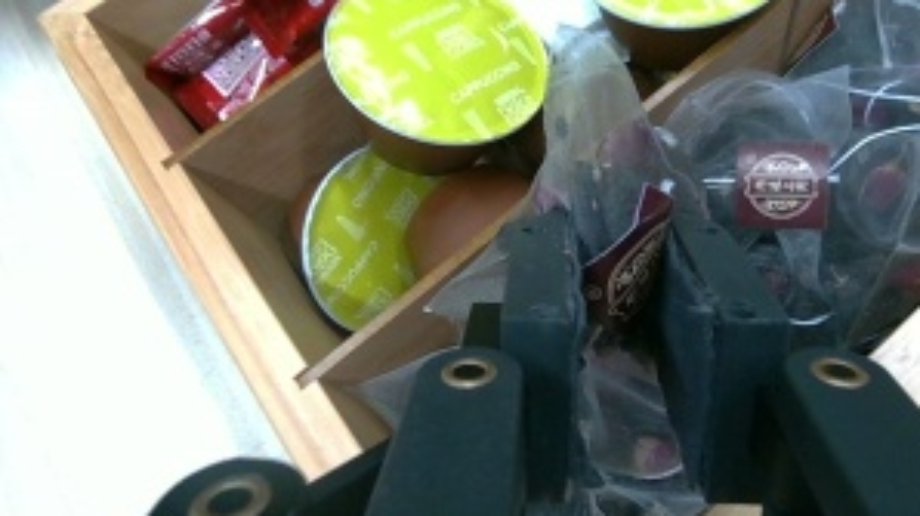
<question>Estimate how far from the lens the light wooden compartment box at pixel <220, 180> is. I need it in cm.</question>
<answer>Approximately 17.3 cm</answer>
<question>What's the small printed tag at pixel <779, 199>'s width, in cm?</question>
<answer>Approximately 1.8 cm</answer>
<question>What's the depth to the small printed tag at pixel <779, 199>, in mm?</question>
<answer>Approximately 152 mm</answer>
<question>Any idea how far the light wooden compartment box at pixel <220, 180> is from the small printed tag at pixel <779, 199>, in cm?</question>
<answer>Approximately 13.9 cm</answer>
